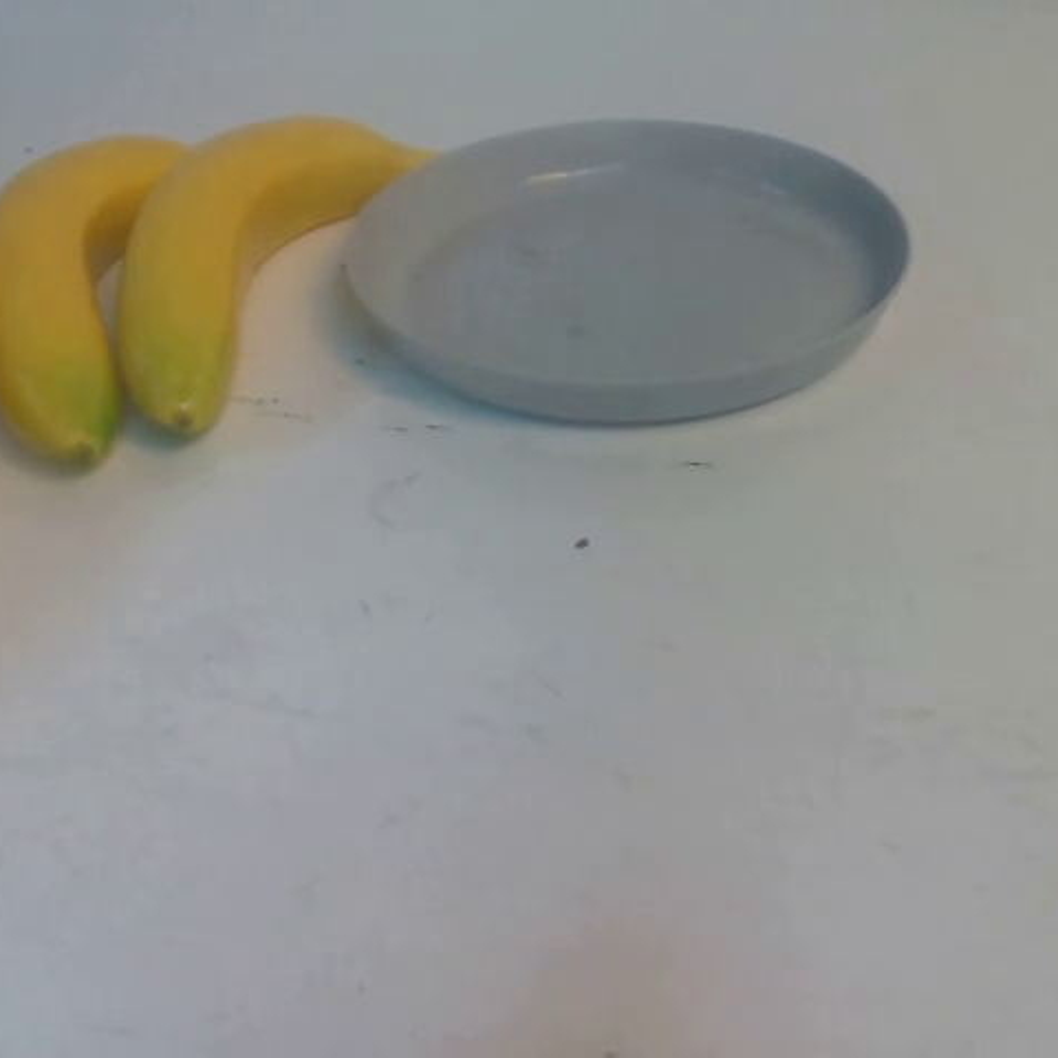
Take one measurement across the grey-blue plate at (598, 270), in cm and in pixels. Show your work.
True size ≈ 18.3 cm
Edges: (349, 272), (902, 272)
Apparent size = 902 - 349 = 553 px
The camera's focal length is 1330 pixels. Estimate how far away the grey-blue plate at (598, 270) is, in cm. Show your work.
Depth = focal length × true size / apparent size = 1330 × 18.3 / 553 = 44.0 cm
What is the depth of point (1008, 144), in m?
0.56
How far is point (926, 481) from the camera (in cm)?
38.5
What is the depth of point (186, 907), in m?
0.27
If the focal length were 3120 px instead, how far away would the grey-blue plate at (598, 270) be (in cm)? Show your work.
Depth = focal length × true size / apparent size = 3120 × 18.3 / 553 = 103.2 cm
